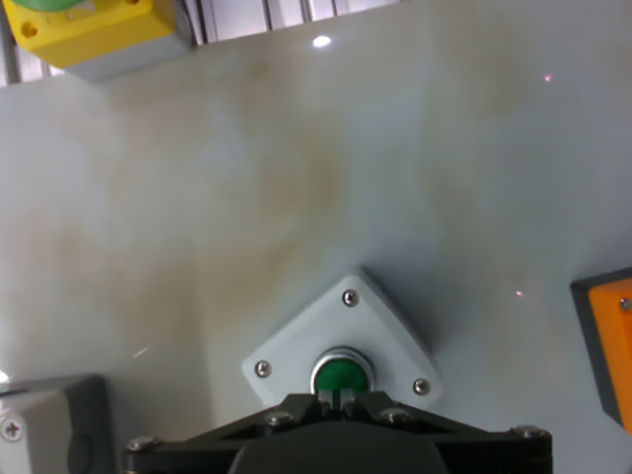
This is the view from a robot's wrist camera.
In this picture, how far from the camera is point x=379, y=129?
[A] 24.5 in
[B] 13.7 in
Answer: [B]
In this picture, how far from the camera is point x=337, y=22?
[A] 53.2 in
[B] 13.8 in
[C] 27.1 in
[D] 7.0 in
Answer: [B]
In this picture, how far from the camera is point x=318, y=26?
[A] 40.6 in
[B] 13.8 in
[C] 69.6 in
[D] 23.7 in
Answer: [B]
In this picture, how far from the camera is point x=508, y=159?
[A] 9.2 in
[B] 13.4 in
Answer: [B]
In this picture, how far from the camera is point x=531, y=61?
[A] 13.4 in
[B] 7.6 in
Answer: [A]
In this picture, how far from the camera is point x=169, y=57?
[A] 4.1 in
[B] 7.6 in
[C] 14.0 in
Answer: [C]
